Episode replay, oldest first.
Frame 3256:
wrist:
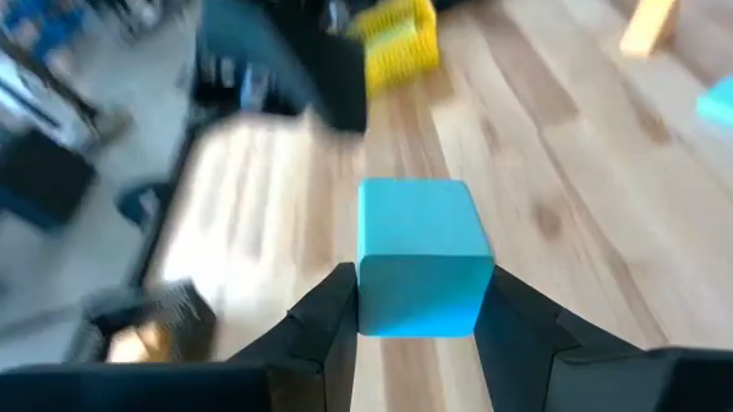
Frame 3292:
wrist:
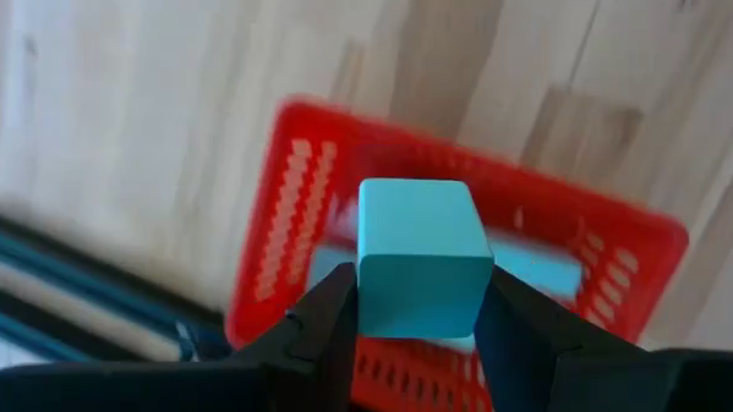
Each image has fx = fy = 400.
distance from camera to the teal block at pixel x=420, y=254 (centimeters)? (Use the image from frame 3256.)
8.2
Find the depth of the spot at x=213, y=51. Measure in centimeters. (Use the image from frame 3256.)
16.8
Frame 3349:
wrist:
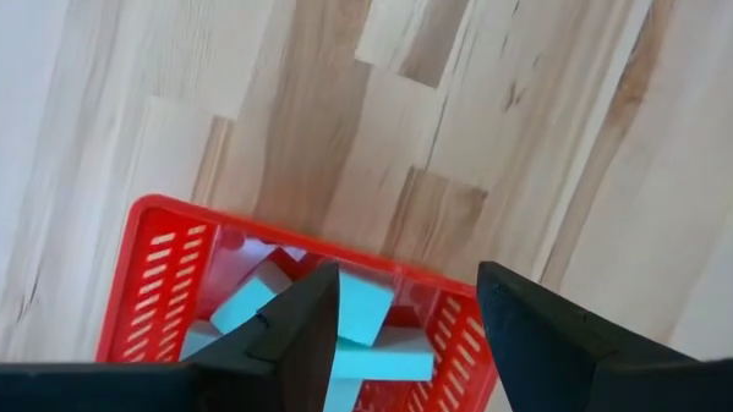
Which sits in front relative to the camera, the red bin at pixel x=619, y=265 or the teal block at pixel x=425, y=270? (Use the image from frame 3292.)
teal block
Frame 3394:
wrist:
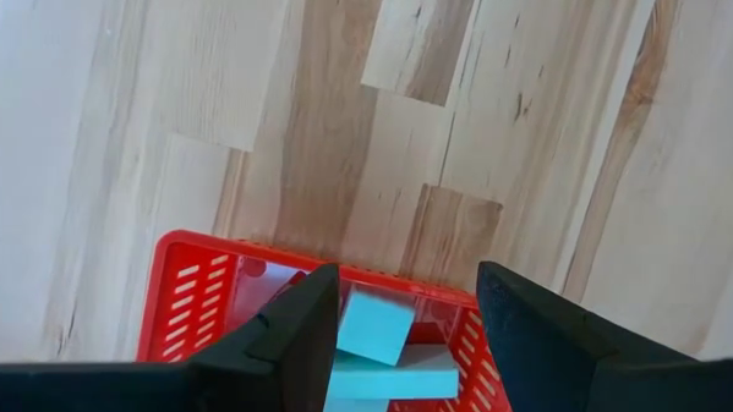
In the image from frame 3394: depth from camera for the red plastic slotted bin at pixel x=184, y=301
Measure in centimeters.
16.8
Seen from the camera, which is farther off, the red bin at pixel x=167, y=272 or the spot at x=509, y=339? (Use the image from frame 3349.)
red bin at pixel x=167, y=272
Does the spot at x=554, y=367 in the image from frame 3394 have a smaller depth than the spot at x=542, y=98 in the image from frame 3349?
Yes
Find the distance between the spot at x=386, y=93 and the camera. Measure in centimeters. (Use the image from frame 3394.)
20.1
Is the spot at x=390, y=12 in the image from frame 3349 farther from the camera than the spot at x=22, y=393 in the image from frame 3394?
Yes
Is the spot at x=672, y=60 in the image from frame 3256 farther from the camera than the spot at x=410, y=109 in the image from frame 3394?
Yes
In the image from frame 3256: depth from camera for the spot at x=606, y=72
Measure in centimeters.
37.8
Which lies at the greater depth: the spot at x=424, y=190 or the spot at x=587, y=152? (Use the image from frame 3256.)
spot at x=587, y=152
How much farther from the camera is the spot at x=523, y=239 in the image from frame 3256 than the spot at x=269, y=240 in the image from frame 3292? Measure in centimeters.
14.0
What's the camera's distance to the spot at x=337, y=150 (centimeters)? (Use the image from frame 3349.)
20.0
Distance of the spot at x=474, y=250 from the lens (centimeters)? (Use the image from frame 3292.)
8.2
